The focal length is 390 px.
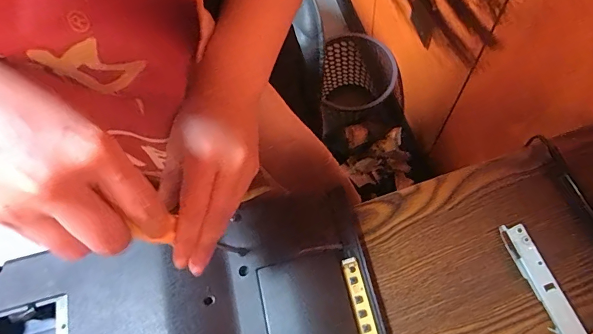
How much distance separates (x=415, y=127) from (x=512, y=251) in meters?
0.73

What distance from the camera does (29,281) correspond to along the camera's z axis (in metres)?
0.36

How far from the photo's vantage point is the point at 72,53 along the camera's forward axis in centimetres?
20.7

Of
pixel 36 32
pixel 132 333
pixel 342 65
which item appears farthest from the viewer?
pixel 342 65

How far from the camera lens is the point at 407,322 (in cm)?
36.0

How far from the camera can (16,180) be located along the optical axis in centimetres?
17.8

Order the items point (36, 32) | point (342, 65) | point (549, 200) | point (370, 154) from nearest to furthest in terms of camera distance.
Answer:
point (36, 32) < point (549, 200) < point (370, 154) < point (342, 65)

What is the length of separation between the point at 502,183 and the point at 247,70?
0.28 m

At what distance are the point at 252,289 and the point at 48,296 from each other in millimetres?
167

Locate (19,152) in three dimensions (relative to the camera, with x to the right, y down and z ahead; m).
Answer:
(-0.113, -0.006, 0.180)

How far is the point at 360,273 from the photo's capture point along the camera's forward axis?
1.215 ft

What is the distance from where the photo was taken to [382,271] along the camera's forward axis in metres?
0.38

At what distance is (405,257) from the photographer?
38.4 cm

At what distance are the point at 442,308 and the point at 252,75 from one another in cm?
27.4

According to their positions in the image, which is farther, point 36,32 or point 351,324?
point 351,324

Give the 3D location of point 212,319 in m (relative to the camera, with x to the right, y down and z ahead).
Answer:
(-0.067, 0.127, 0.339)

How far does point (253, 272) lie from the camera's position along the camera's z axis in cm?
35.7

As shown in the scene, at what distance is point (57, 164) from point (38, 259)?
0.767ft

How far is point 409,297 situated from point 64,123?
314 mm

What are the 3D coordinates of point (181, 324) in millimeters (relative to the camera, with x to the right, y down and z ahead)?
(-90, 126, 332)

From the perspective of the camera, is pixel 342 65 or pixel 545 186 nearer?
pixel 545 186

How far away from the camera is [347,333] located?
34.3 cm

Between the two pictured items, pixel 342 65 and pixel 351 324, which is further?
pixel 342 65
